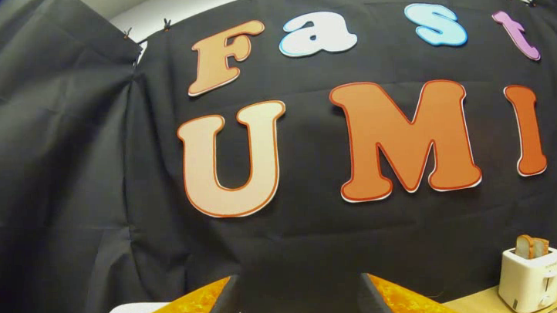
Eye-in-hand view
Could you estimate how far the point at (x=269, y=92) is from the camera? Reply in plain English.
37.4 cm.
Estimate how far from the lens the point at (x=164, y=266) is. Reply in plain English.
The camera is 41.5 cm from the point at (x=164, y=266).
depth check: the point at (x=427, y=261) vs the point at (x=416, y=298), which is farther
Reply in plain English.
It's the point at (x=427, y=261).
